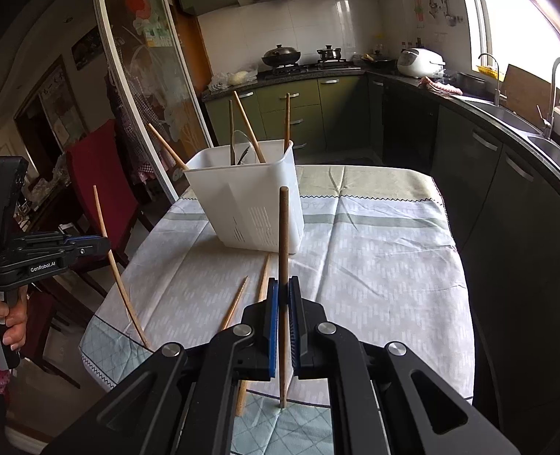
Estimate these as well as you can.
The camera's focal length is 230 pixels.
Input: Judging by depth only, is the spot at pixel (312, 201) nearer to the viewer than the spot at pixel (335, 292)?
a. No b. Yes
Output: a
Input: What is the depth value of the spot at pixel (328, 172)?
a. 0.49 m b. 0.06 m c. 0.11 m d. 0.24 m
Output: a
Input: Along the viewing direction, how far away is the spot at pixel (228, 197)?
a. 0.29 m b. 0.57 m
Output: a
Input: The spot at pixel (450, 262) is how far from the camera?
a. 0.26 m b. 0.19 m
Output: a
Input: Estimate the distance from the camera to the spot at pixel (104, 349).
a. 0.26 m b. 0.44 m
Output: a
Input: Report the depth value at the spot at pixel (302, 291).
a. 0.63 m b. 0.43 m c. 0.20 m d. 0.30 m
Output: d
